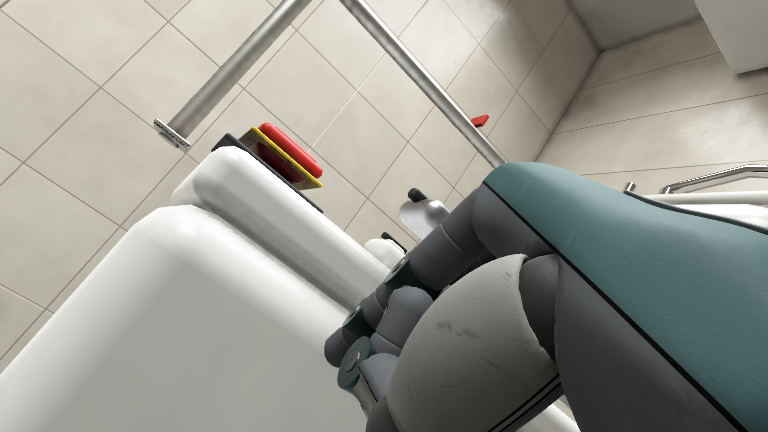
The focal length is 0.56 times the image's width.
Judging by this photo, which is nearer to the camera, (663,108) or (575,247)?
(575,247)

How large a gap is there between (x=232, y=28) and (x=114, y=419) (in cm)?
153.9

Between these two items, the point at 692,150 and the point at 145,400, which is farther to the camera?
the point at 692,150

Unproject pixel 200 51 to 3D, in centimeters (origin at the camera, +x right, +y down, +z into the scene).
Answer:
(-60.7, -54.4, 145.2)

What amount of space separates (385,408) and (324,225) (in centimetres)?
17.9

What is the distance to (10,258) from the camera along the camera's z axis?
1.232 m

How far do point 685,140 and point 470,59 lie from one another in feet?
2.974

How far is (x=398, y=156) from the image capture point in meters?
1.803

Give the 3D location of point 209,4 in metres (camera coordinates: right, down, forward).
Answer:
(-0.582, -0.705, 1.462)

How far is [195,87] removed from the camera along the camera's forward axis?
1.446m

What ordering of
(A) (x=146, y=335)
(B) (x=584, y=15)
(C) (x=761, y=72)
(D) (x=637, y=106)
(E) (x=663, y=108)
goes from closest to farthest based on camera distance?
(A) (x=146, y=335) → (C) (x=761, y=72) → (E) (x=663, y=108) → (D) (x=637, y=106) → (B) (x=584, y=15)

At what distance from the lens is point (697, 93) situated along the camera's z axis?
1.660 metres

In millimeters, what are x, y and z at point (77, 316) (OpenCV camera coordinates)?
(-143, 47, 204)

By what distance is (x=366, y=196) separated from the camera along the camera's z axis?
1.738 m

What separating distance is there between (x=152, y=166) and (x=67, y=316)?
1.339m

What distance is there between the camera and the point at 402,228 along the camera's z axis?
1816 millimetres

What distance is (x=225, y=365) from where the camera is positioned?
224 mm

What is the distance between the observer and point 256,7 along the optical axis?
153.3 cm

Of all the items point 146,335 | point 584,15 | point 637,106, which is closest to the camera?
point 146,335

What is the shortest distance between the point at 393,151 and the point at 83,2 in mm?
1115

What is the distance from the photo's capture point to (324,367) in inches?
9.81

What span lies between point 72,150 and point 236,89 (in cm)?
52.3

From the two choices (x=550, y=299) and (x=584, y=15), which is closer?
(x=550, y=299)
